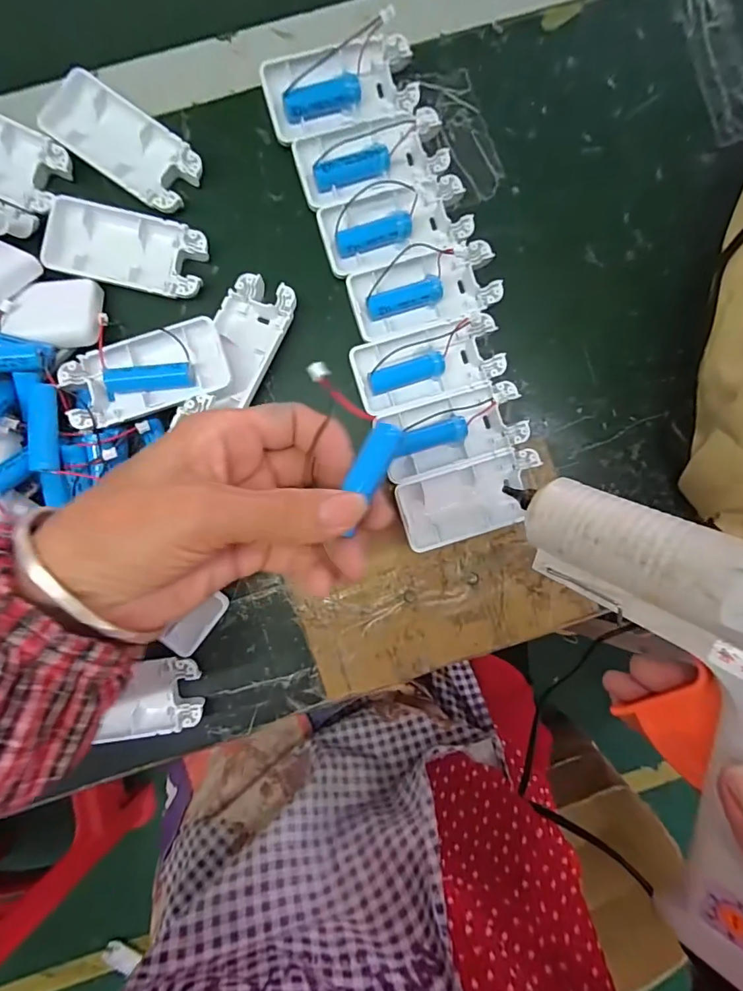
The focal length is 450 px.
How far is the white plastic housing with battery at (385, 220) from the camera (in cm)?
28.9
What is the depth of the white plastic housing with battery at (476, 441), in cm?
29.1
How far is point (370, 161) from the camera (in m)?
0.28
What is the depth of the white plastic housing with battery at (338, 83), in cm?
28.3
